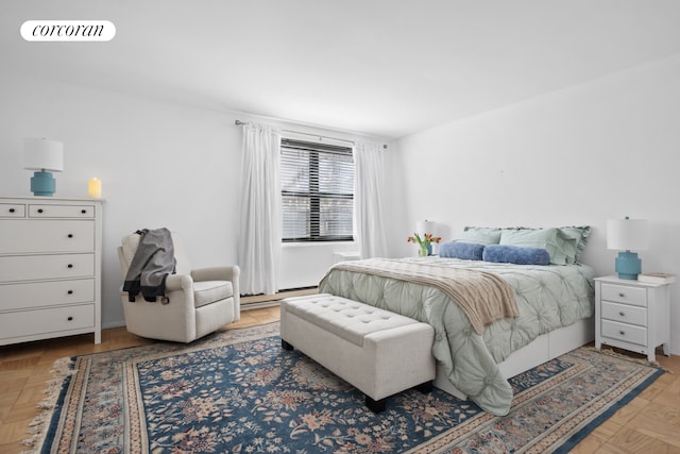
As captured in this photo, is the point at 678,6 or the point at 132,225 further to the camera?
the point at 132,225

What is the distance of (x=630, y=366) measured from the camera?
2543 mm

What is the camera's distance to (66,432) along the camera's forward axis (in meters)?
1.75

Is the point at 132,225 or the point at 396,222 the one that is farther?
the point at 396,222

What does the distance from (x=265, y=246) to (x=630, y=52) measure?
4.12m

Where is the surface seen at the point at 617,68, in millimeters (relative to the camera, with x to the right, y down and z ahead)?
(2546, -1451, 3117)

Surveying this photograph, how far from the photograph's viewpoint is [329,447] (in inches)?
63.9

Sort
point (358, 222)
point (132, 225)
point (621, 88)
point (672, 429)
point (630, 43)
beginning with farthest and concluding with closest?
1. point (358, 222)
2. point (132, 225)
3. point (621, 88)
4. point (630, 43)
5. point (672, 429)

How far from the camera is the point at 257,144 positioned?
14.5 feet

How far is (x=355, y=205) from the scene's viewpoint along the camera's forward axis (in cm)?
534

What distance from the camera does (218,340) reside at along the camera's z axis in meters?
3.15

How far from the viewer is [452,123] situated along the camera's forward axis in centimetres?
481

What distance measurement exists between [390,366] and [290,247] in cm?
308

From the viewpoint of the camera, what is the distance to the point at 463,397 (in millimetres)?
2039

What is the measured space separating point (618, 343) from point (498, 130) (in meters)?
2.60

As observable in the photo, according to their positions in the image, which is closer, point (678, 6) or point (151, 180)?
point (678, 6)

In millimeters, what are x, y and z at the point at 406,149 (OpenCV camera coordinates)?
(1083, -1265, 5547)

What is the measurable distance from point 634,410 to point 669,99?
2592 millimetres

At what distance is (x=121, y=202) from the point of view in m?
3.69

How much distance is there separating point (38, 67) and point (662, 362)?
585cm

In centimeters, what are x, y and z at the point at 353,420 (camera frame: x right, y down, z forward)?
(7, 104, 184)

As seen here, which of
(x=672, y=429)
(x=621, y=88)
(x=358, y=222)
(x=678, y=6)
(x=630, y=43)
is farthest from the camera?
(x=358, y=222)

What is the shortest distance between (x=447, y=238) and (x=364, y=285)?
243cm
